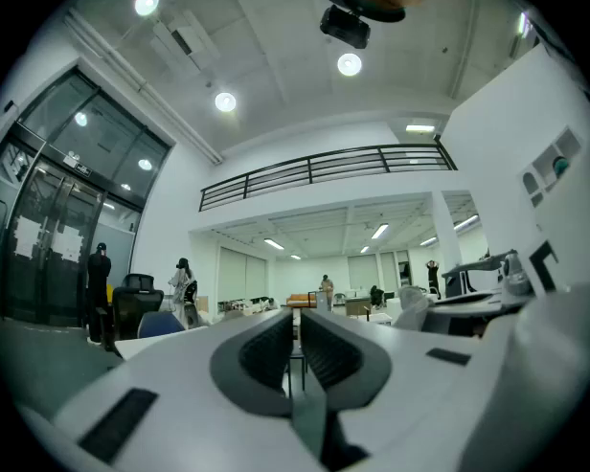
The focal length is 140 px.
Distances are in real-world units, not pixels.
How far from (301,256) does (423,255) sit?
5.92 m

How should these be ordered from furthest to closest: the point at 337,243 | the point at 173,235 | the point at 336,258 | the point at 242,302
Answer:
1. the point at 336,258
2. the point at 337,243
3. the point at 242,302
4. the point at 173,235

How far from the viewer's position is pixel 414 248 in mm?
5659

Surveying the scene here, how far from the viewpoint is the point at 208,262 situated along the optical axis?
12.156 feet

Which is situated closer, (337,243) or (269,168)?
(269,168)

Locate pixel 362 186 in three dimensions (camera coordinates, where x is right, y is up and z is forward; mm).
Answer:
(1130, 841, 2217)

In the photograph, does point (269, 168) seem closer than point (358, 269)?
Yes

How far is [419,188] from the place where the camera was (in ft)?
6.32

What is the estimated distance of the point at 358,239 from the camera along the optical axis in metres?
5.21

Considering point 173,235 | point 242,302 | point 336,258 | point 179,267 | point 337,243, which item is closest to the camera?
point 179,267

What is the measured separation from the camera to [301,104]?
106.78 inches

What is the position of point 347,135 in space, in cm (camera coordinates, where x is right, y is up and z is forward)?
(125.4, 244.3, 296.7)

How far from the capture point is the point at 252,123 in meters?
3.12

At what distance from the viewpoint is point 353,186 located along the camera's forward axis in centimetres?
226.2

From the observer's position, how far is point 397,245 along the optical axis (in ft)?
19.07

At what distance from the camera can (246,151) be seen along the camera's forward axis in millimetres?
3819

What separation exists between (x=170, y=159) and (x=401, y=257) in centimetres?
922.9

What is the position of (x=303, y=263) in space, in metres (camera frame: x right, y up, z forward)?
(0.378, -1.300, 6.627)

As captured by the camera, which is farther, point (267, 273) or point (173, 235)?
point (267, 273)

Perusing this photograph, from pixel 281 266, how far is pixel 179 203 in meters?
5.00

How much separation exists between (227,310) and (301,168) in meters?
4.57

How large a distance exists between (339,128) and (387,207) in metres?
2.31

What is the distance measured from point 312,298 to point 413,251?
5.20 m
